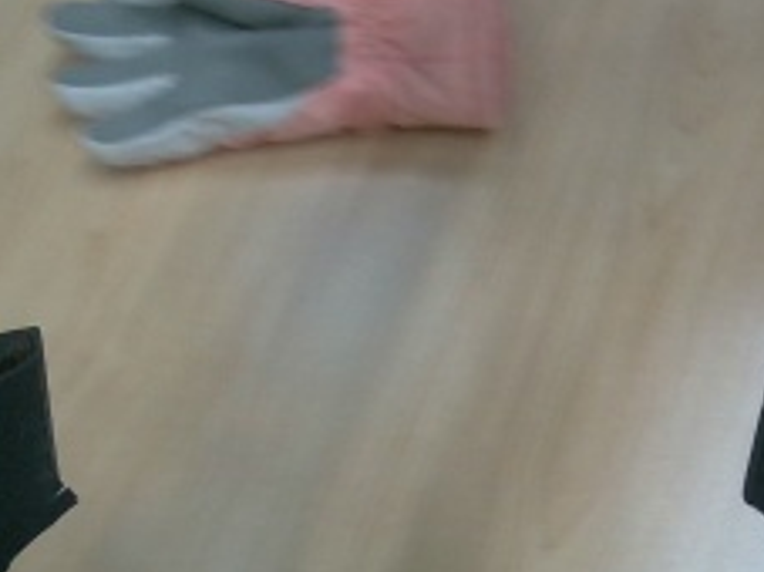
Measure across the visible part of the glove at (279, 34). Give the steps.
Actual span ≈ 19.1 cm
Edges: (82, 56), (500, 10)
Apparent span = √((500 − 82)² + (56 − 10)²) = 421 px
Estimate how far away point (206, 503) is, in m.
0.271
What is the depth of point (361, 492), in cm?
26.1
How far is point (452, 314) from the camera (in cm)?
28.1
